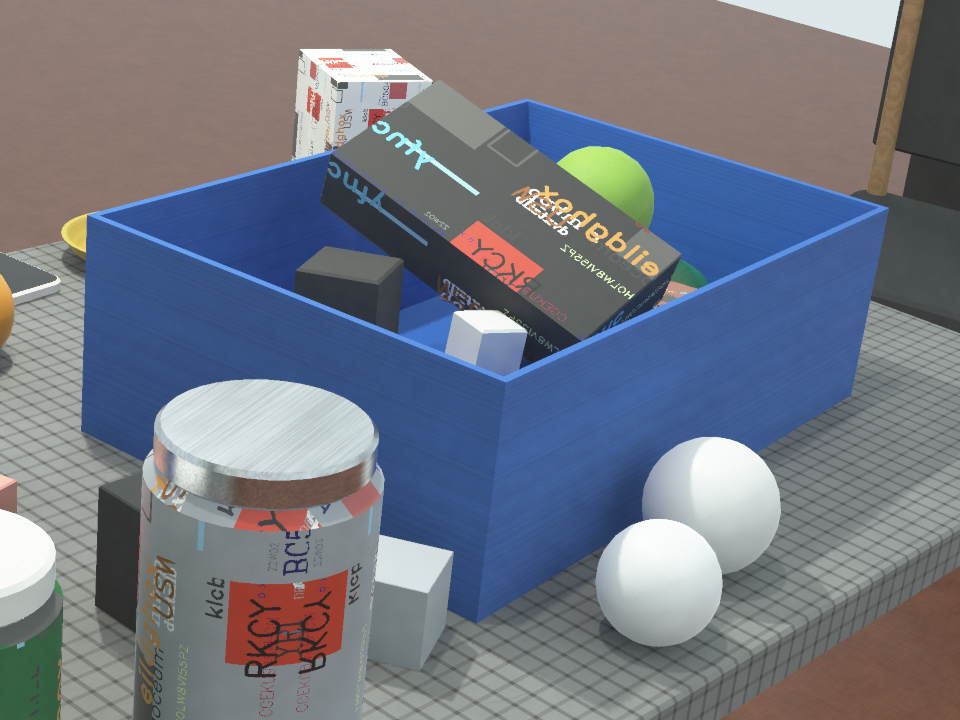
From the camera's viewpoint, the closer of the box at pixel (495, 222) and the jar at pixel (257, 555) is the jar.
The range from the camera to the ball at pixel (659, 582) is 82cm.
Of the spot at (45, 282) and the spot at (412, 186), the camera is farther from the spot at (45, 282).
Looking through the camera, the spot at (806, 338) is about 106cm away.
The image puts the spot at (661, 192) at a depth of 118cm.
In the comparison between the spot at (211, 285) and the spot at (244, 414), the closer to the camera is the spot at (244, 414).
